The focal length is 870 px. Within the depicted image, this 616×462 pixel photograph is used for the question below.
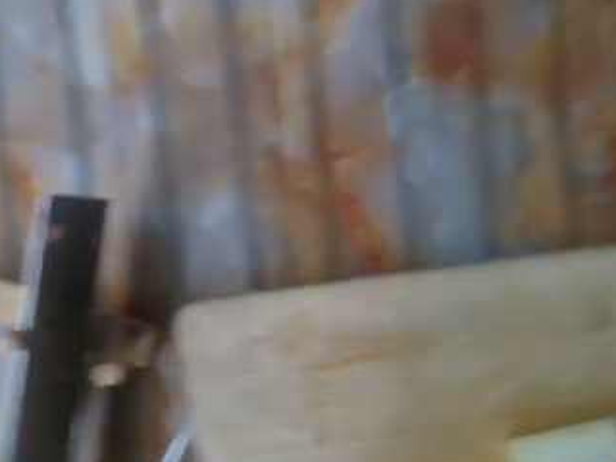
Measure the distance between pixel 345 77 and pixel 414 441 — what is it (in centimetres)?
18.1

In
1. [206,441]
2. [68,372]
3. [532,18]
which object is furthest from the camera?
[532,18]

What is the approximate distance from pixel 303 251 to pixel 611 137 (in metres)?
0.16

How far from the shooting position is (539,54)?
44.9 centimetres

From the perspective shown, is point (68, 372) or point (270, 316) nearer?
point (68, 372)

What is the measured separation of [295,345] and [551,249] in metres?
0.14

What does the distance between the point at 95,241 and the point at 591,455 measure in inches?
9.92

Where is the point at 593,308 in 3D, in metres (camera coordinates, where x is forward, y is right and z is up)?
(0.438, 0.136, -0.038)

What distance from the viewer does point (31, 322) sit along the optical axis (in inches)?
12.96

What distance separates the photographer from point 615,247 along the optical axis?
17.36 inches

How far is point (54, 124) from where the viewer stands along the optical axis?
42.0 cm

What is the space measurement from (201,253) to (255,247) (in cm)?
2.7

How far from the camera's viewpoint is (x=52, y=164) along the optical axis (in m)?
0.42

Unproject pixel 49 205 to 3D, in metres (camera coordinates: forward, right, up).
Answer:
(0.331, -0.101, 0.010)

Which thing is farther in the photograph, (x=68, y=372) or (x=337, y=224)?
(x=337, y=224)

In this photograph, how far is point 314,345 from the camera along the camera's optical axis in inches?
16.58

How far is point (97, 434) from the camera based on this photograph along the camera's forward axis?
0.43 metres

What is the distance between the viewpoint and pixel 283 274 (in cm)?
43.7

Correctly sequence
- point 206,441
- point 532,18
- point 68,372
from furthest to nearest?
point 532,18, point 206,441, point 68,372

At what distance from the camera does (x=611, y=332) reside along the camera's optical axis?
0.44 m

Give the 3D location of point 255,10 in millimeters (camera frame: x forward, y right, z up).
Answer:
(431, -26, 108)

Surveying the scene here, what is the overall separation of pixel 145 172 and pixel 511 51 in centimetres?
18.9

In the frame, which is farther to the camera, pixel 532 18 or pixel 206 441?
pixel 532 18
